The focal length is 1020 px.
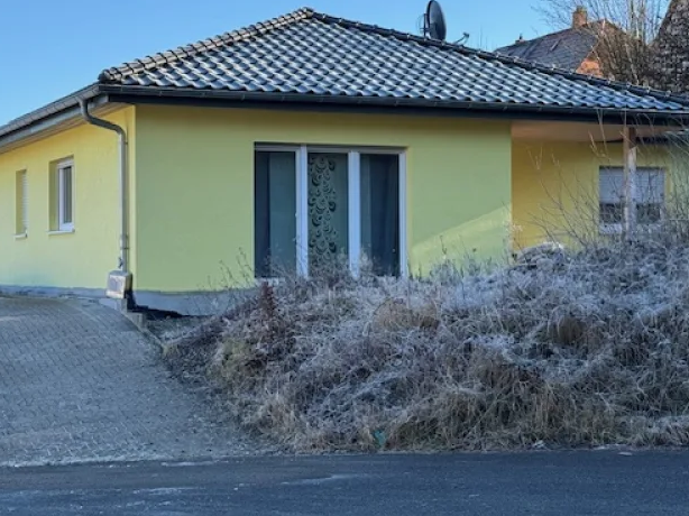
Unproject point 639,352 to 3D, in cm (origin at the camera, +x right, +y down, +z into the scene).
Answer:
(280, 90, 972)

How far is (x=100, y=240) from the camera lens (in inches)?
587

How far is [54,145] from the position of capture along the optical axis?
56.3 feet

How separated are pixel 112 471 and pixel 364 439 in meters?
2.19

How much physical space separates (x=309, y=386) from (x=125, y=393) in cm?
201

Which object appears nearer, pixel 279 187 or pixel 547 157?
pixel 279 187

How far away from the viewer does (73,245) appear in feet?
53.1

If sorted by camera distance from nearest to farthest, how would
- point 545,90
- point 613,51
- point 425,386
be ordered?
point 425,386
point 545,90
point 613,51

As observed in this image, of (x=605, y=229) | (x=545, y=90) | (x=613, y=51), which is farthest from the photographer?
(x=613, y=51)

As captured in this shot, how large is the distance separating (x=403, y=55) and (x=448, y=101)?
8.91 ft

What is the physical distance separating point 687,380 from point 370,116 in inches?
264

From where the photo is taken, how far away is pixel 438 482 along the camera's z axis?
7.32 m

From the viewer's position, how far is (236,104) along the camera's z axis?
13618mm

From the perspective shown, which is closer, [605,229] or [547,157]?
[605,229]

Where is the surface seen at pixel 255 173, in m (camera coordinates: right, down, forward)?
(-1.25, -1.19, 14.26)

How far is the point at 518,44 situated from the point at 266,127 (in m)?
25.0

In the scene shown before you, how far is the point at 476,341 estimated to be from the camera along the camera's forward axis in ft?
31.5

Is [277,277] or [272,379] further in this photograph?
[277,277]

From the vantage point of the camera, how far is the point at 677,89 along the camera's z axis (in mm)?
26392

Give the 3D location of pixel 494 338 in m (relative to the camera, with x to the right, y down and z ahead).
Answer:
(1.41, 0.76, 9.64)

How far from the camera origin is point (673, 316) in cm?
998

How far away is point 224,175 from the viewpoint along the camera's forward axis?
13932 mm

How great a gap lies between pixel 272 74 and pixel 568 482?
8.73m
